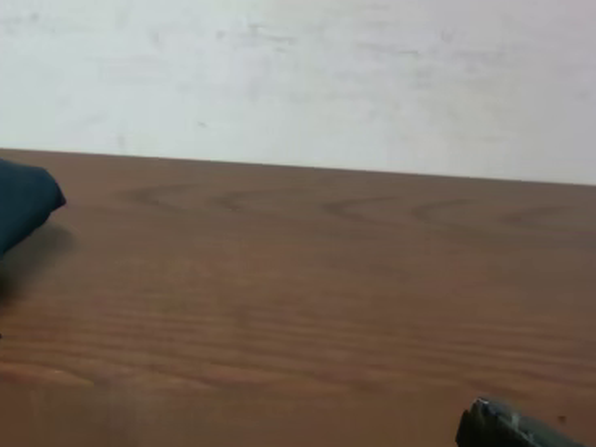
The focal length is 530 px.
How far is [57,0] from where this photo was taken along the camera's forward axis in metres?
0.498

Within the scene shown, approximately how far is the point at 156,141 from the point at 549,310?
1.373 feet

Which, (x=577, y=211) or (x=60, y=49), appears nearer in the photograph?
(x=60, y=49)

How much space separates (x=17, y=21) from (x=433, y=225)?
46.6 cm

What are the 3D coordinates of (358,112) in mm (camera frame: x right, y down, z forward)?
(66, -125, 620)

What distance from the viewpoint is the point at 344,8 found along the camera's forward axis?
562 mm

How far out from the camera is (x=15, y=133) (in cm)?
55.0

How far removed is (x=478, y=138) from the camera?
666 mm

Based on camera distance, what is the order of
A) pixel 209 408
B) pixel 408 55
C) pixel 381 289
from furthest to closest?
pixel 408 55, pixel 381 289, pixel 209 408

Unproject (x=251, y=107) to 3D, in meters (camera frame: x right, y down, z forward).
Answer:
(-0.053, -0.129, 0.592)

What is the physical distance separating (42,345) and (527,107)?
0.585 m

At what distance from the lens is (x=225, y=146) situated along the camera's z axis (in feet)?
1.995

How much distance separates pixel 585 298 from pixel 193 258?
329mm

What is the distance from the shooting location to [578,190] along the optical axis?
0.698m

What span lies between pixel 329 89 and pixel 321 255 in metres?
0.220

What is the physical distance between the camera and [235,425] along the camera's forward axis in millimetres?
291

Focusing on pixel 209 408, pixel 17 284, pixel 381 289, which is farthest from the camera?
pixel 381 289

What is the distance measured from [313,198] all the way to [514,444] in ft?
1.587

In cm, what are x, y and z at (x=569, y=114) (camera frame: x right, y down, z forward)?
(31.2, -12.7, 67.3)

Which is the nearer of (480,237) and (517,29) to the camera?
(480,237)

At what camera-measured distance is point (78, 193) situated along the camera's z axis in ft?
1.607

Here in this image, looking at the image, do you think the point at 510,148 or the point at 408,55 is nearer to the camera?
the point at 408,55

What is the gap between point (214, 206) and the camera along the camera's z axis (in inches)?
20.26
